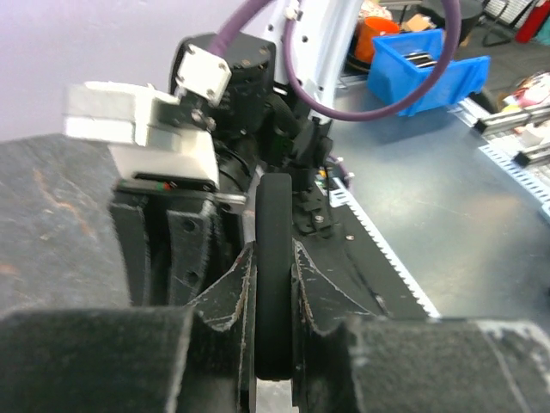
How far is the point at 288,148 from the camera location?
0.305 m

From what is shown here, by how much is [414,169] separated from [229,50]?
1.662 feet

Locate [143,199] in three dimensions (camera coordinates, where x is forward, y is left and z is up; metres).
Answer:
(0.182, 0.074, 0.005)

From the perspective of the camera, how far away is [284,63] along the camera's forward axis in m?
0.295

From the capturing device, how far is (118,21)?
0.547 meters

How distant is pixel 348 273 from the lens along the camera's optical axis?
470 millimetres

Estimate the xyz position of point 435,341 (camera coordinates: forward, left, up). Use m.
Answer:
(0.033, -0.015, -0.013)

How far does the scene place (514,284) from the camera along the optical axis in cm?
48.6

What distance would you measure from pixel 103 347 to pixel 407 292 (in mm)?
478

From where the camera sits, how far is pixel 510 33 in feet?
10.475

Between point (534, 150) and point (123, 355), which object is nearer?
point (123, 355)

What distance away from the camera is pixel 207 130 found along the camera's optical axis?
163 millimetres

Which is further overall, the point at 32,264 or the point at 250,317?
the point at 32,264

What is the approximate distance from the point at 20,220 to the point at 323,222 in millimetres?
434

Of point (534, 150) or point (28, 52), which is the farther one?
point (534, 150)

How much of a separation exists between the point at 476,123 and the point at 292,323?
78.6 centimetres

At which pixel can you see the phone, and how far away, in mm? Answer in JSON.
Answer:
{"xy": [274, 214], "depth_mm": 118}

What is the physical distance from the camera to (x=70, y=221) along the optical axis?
478mm
